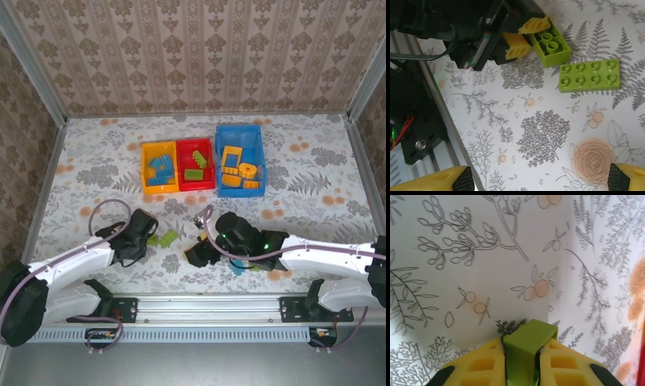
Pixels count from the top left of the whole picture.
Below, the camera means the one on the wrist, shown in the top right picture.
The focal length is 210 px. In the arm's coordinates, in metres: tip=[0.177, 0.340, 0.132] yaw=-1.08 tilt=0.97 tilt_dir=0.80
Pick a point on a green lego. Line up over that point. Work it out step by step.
Green lego: at (551, 46)
Where the gripper would land: (592, 187)
Gap right in the image ≈ -0.024 m
Gap up in the image ≈ 0.149 m
Image right, in the arm's axes = (cos(yaw), sin(yaw)) = (cos(-1.08), sin(-1.08)) = (0.471, -0.882)
Image up, in the arm's axes = (-sin(yaw), cos(yaw)) = (0.882, 0.471)
Move = gap right × image right + gap up × image up = -0.024 × (0.471, -0.882) + 0.149 × (0.882, 0.471) = (0.120, 0.091) m
New position = tip + move = (0.177, 0.340) + (0.120, 0.091) = (0.297, 0.431) m
Distance to move = √(0.120² + 0.091²) = 0.151 m
Lined up to begin with (within 0.02 m)? 0.151 ≥ 0.02, so no
